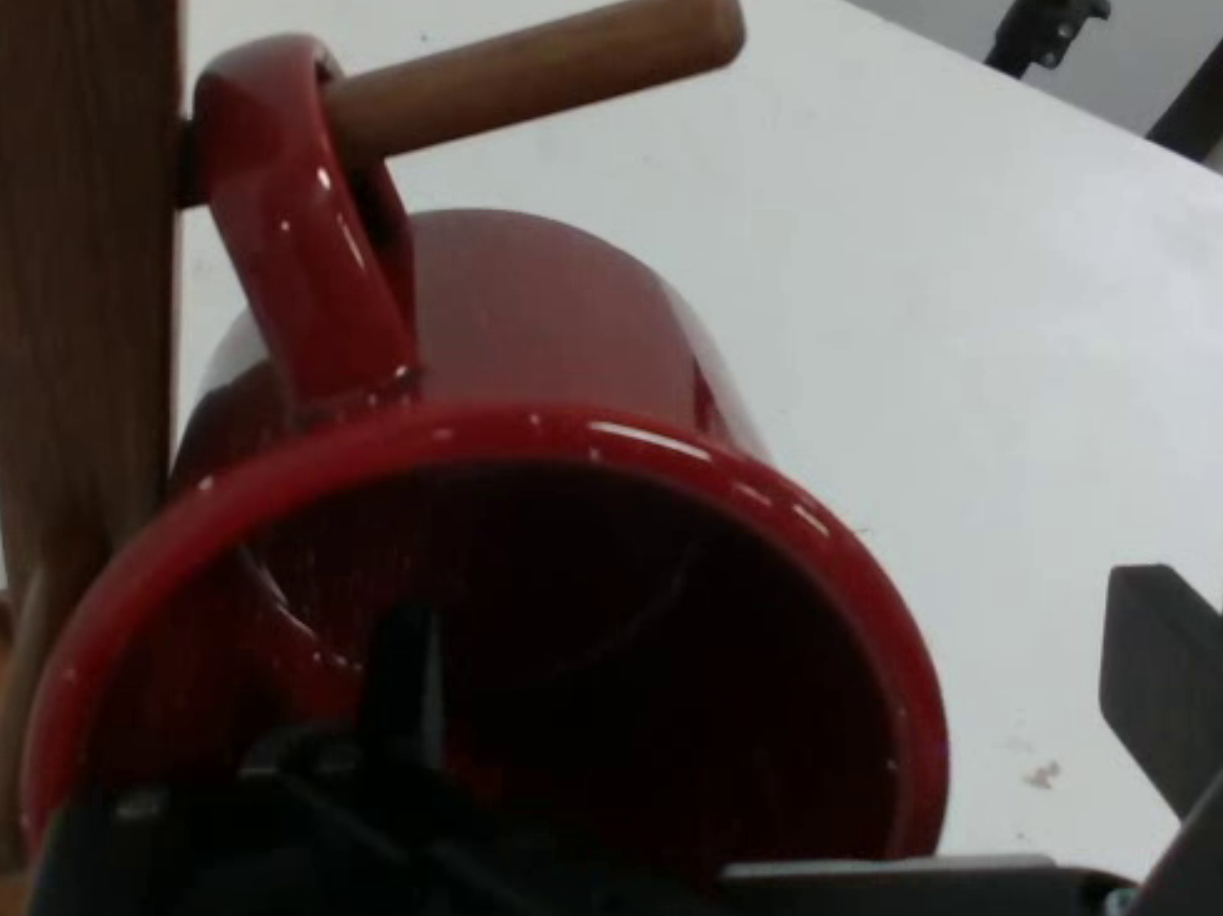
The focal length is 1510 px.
the peg near x=540, y=66 or the red mug near x=540, y=572 in front:
the peg
the peg near x=540, y=66 longest dimension:
43 mm
the upright post near x=51, y=175 → the red mug near x=540, y=572 length:
121 mm
